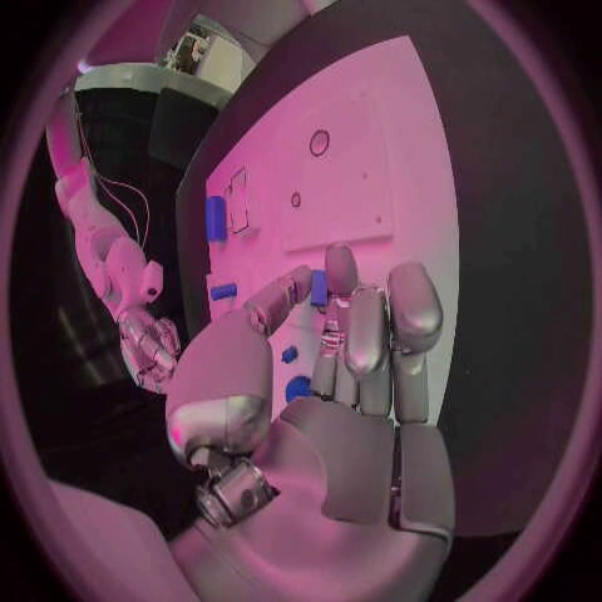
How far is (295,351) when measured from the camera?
192 millimetres

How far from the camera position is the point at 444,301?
102mm

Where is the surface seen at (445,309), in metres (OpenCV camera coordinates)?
(0.113, 0.004, 0.104)

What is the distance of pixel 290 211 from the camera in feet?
0.540

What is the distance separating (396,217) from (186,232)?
505 millimetres

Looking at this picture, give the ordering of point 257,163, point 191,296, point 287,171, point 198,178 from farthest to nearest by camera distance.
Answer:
point 191,296, point 198,178, point 257,163, point 287,171

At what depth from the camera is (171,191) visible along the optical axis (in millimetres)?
714

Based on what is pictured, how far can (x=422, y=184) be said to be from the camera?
0.318ft

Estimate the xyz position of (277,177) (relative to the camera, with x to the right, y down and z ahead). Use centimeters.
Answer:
(-2.7, -11.3, 17.0)

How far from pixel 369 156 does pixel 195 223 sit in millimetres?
404

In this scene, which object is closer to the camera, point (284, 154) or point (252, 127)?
point (284, 154)

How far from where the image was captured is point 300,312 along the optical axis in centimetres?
17.7

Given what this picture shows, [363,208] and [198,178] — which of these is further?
[198,178]

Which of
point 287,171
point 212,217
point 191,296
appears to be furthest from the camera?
point 191,296

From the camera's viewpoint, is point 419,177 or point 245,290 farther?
point 245,290

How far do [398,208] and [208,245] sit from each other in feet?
1.092

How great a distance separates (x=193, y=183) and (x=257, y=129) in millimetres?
285

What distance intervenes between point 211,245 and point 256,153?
0.165 m

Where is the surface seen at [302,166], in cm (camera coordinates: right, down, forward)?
(0.1, -10.9, 14.8)

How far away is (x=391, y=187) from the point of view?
0.362 ft

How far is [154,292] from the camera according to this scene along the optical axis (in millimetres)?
237

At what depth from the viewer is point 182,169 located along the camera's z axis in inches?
30.43
